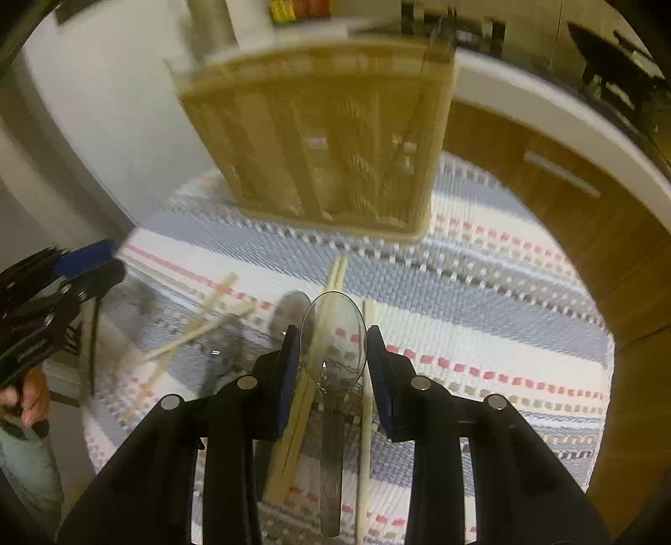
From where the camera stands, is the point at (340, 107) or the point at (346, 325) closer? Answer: point at (340, 107)
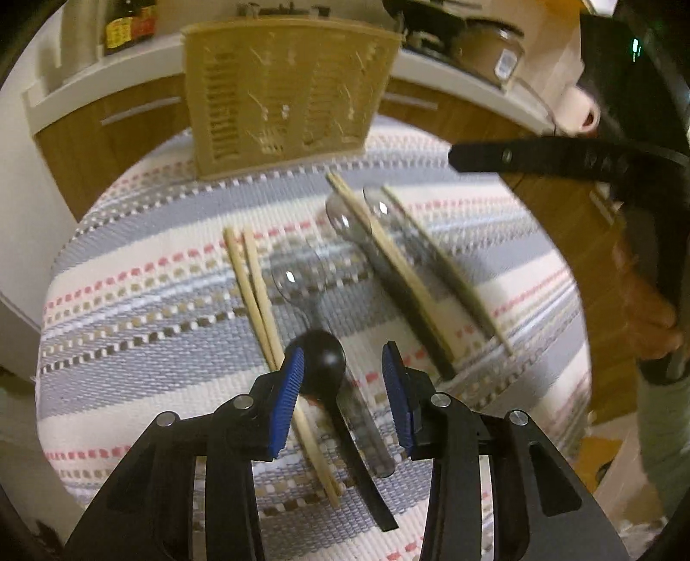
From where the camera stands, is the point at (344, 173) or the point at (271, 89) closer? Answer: point at (271, 89)
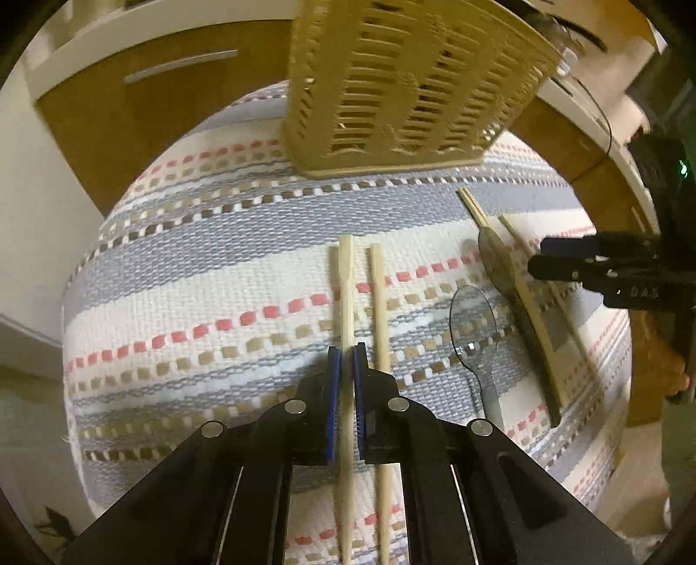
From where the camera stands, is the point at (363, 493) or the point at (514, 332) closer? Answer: point at (363, 493)
